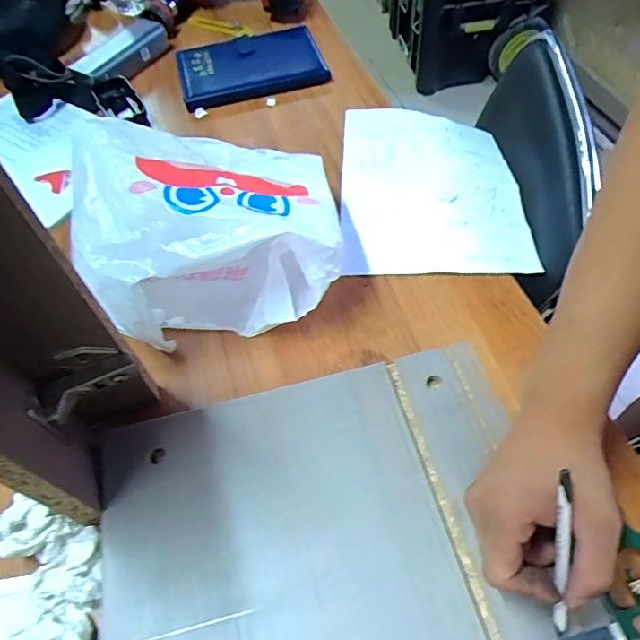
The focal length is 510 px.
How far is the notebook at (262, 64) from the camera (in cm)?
74.5
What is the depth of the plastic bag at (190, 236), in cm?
48.8
